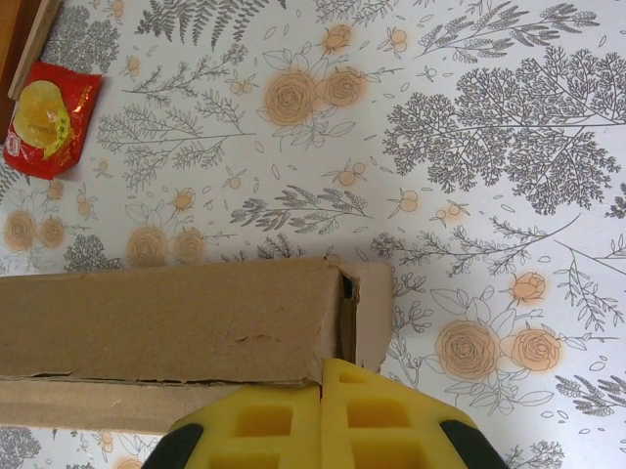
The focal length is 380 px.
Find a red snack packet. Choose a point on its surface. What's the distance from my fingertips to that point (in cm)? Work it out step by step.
Where the fingertips would meet: at (320, 379), depth ≈ 9.3 cm
Red snack packet: at (49, 127), depth ≈ 34.1 cm
Forward = object depth − fingertip depth = 34.1 − 9.3 = 24.8 cm
Right of the fingertips ≈ -24.2 cm
Down from the fingertips ≈ -13.2 cm
Distance = √(forward² + right² + down²) = √(24.8² + (-24.2)² + (-13.2)²) = 37.1 cm
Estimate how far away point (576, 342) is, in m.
0.23
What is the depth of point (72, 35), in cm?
35.5
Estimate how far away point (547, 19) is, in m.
0.25
